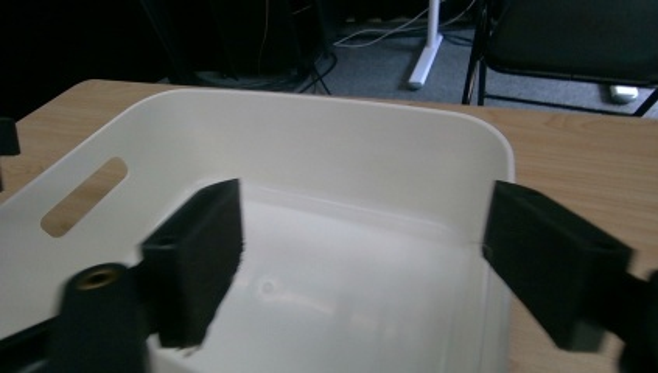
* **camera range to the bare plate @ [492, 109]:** not visible
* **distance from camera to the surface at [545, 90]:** 131.9 centimeters
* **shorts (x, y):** not found
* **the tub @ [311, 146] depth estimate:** 25.9 centimeters
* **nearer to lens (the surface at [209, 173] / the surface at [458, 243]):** the surface at [458, 243]
